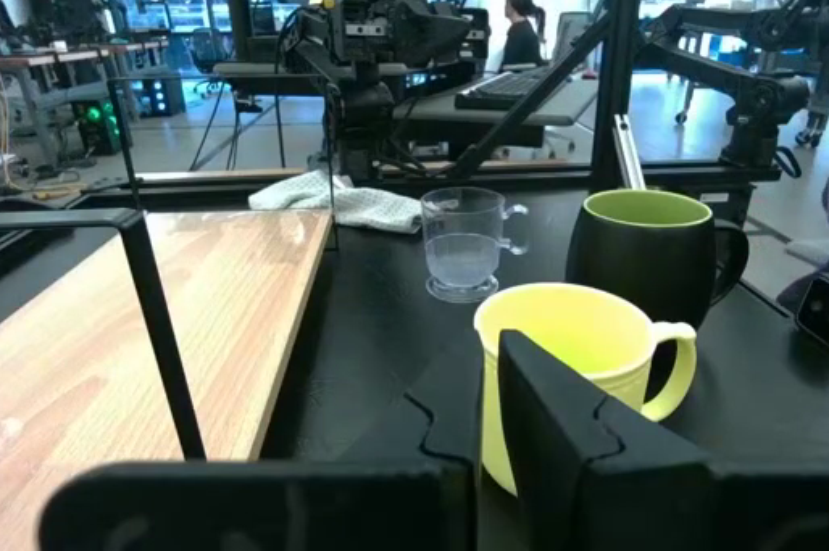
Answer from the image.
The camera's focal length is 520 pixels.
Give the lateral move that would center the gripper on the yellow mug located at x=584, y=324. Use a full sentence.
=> The off-center distance of the yellow mug located at x=584, y=324 from the gripper centerline is 0.070 m to the right.
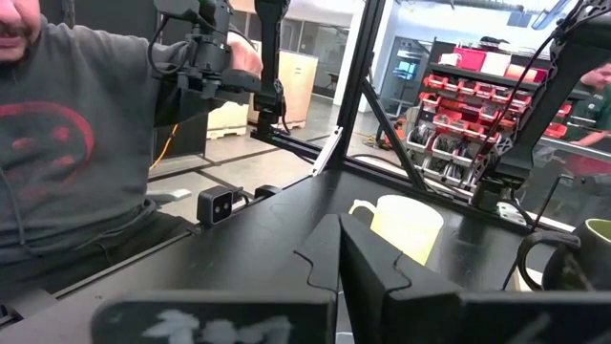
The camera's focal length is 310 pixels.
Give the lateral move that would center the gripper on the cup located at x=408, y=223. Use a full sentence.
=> The off-center distance of the cup located at x=408, y=223 from the gripper centerline is 0.110 m to the right.
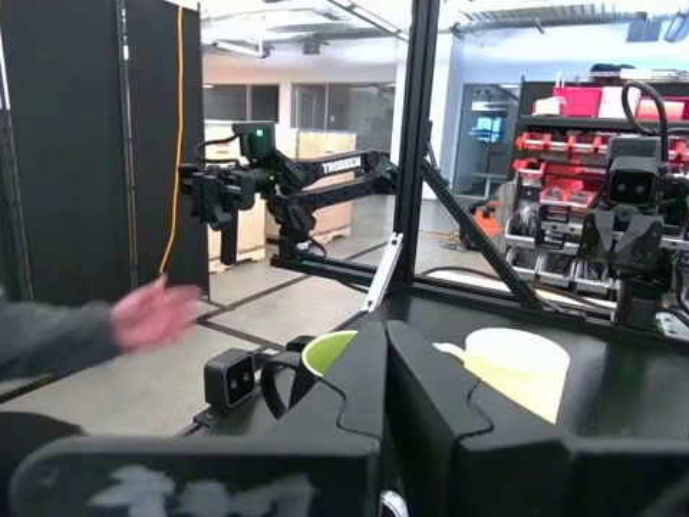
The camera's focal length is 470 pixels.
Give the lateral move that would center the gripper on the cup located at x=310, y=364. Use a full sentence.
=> The off-center distance of the cup located at x=310, y=364 from the gripper centerline is 0.030 m to the left.
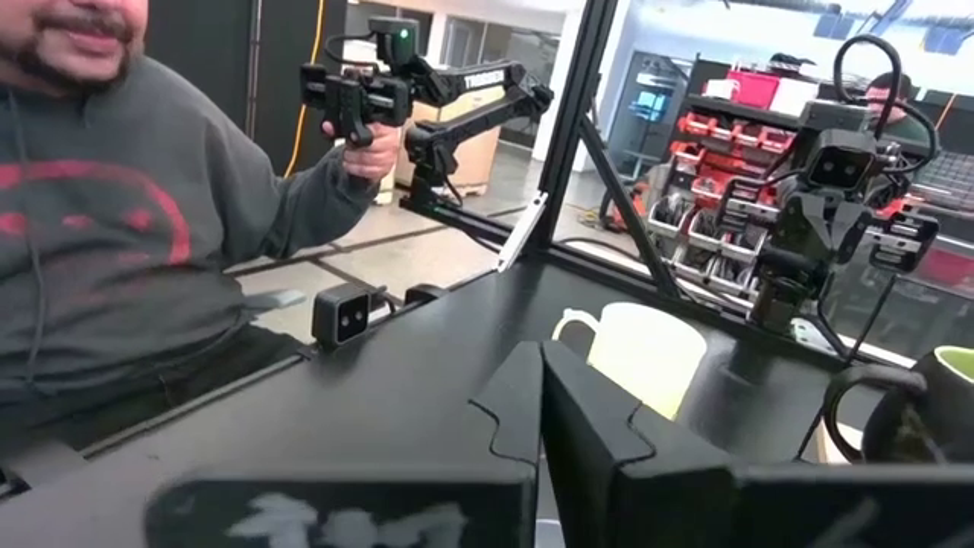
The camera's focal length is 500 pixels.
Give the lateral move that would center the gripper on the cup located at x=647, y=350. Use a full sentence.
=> The off-center distance of the cup located at x=647, y=350 from the gripper centerline is 0.107 m to the right.
